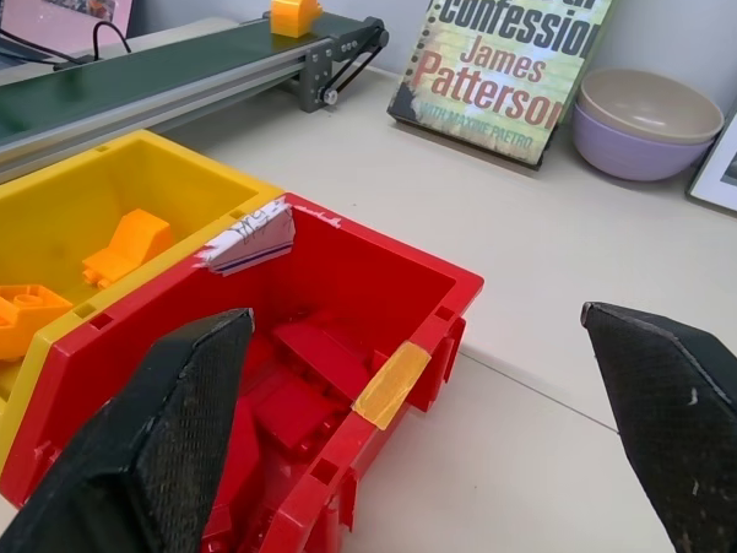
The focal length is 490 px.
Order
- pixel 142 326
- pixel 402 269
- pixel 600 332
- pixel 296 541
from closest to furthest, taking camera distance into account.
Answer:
pixel 600 332, pixel 296 541, pixel 142 326, pixel 402 269

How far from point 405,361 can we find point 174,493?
127 millimetres

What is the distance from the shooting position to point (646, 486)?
0.077 meters

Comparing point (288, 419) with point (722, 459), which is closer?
point (722, 459)

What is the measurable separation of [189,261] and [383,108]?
0.408 m

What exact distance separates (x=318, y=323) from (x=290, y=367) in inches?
1.14

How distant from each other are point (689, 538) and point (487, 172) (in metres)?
0.437

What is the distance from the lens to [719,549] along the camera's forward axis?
6.1cm

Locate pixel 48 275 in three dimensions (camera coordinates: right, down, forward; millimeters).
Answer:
(-182, -1, 275)

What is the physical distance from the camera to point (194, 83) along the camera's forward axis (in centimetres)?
39.5

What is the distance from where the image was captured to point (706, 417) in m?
0.064

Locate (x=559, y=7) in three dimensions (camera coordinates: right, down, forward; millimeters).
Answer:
(181, -254, 452)

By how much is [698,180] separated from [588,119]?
0.125 metres

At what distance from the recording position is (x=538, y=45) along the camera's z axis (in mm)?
457

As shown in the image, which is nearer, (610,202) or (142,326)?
(142,326)

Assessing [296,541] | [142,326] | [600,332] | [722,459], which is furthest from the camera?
[142,326]

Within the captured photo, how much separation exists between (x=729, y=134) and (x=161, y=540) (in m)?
0.556

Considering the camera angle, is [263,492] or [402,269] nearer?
[263,492]

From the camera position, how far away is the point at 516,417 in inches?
10.40

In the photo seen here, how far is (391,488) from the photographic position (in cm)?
22.7

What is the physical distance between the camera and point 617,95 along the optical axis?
1.659 ft

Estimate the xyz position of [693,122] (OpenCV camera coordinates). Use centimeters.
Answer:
(31.9, -15.2, 46.9)

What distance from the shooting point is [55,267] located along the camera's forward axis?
10.91 inches
